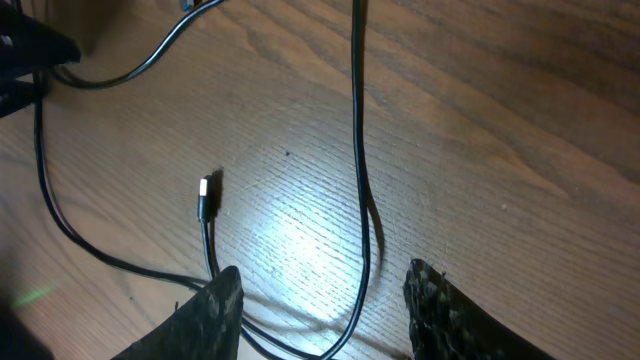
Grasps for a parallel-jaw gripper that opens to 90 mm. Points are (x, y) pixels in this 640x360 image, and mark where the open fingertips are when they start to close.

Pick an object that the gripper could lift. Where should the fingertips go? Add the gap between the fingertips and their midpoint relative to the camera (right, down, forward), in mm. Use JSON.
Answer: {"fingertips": [[191, 209], [222, 218]], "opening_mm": 28, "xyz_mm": [-83, 27, 244]}

